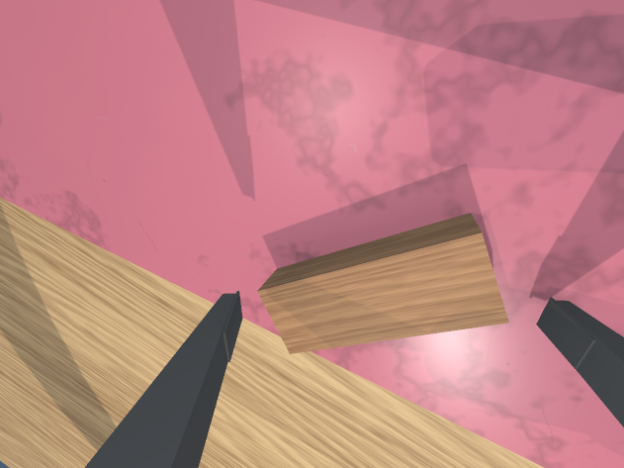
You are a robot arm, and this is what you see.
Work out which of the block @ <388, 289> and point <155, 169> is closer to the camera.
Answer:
the block @ <388, 289>
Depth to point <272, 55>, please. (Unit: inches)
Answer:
4.4 inches
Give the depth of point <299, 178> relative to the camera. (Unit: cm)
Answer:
12.7 centimetres
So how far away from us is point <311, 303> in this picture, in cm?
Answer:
12.2 centimetres
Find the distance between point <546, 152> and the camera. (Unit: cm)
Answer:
9.8 centimetres
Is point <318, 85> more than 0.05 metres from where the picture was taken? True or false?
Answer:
true
